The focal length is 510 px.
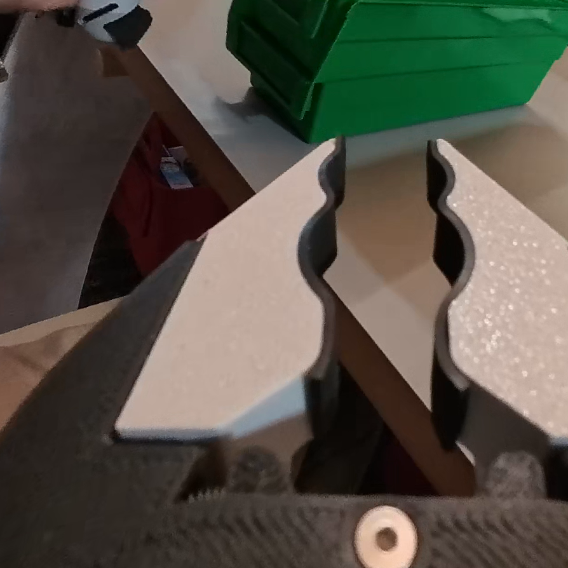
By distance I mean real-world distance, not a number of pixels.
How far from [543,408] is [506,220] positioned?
0.041m

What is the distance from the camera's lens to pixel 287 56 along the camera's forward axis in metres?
0.294

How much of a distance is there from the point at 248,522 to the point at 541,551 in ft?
0.095

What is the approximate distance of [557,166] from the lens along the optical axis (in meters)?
0.370

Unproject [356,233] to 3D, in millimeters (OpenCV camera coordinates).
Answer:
(42, -30, 278)

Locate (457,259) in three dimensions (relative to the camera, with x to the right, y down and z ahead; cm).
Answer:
(3.5, -0.5, 9.7)

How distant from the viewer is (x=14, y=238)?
0.725 metres

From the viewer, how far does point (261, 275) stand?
9.0cm

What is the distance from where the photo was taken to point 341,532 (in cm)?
5.6

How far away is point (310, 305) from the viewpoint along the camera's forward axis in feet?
0.274

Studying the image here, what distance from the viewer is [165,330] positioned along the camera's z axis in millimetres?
84

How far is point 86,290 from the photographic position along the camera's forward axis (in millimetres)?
1116

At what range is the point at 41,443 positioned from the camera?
2.91 inches

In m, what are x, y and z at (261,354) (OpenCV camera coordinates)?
(-0.002, 0.009, 0.078)
